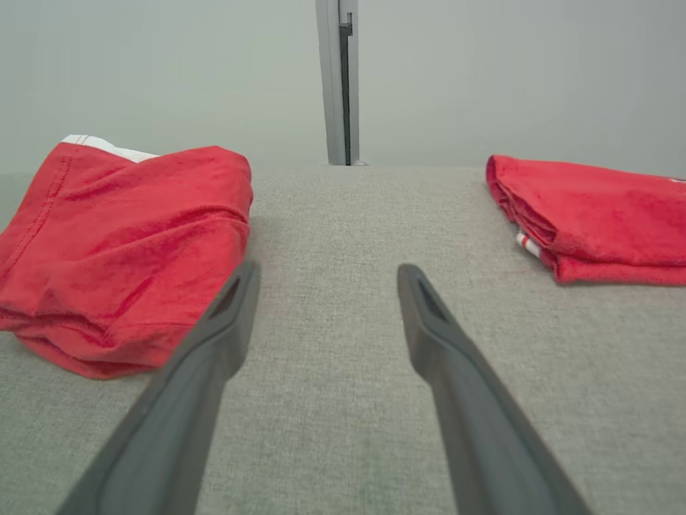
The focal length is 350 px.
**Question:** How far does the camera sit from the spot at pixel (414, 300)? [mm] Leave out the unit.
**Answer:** 93

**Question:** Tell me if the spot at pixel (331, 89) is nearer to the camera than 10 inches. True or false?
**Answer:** false

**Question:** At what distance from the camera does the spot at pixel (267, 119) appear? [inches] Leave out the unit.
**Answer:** 26.6

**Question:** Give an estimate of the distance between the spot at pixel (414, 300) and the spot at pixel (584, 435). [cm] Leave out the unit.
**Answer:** 12.8

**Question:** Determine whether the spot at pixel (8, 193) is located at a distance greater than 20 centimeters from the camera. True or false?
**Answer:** true

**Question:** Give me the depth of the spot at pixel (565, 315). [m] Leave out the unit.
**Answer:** 0.208

